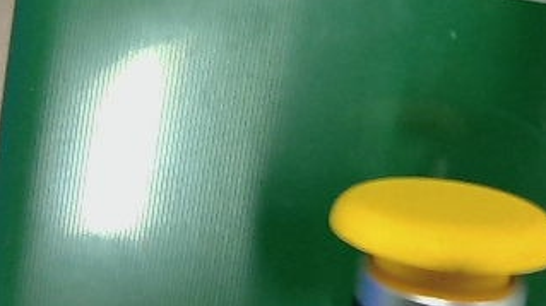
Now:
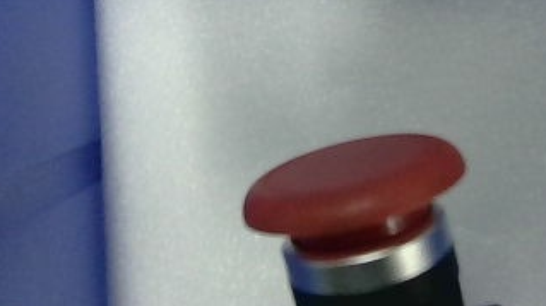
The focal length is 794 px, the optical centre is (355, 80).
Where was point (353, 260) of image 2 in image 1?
moved
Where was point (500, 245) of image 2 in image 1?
out of view
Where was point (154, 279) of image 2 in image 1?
out of view
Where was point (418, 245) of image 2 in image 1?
moved
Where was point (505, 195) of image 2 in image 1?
out of view
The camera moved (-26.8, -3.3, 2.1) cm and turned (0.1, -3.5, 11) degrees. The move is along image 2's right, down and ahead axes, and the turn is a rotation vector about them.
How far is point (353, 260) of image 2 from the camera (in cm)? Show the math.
Match in image 1: it moved, so can't triangulate
Depth by eye ≈ 12.6 cm
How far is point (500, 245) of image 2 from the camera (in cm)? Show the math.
Match in image 1: out of view, so can't triangulate
Depth by eye ≈ 21.4 cm
